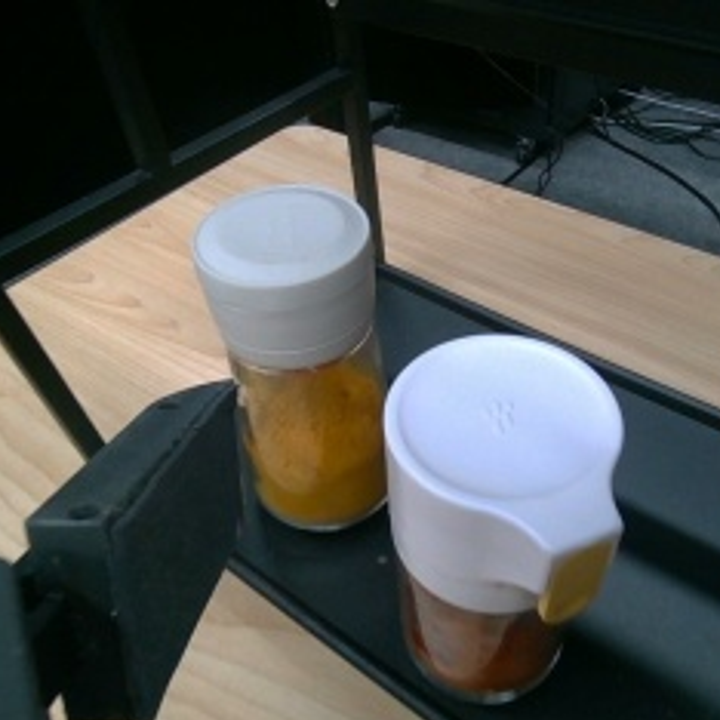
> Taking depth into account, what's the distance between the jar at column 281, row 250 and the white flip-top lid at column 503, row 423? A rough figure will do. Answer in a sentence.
The straight-line distance between the jar at column 281, row 250 and the white flip-top lid at column 503, row 423 is 3 inches.
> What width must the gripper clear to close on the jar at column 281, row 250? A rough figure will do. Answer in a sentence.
Side to side, the width of the jar at column 281, row 250 is about 2 inches.
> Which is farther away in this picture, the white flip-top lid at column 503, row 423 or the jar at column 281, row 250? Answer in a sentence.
Out of the white flip-top lid at column 503, row 423 and the jar at column 281, row 250, the one further from the camera is the jar.
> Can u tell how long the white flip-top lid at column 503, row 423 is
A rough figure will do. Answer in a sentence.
At its longest, the white flip-top lid at column 503, row 423 measures roughly 3 inches.
